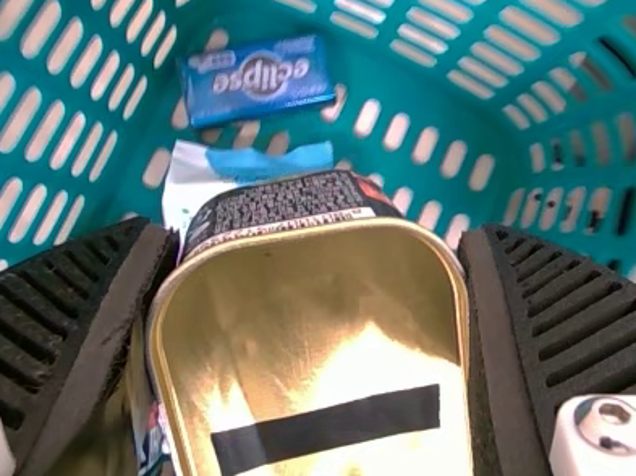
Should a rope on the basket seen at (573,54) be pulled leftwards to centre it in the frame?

Yes.

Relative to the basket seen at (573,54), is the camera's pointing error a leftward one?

Yes.

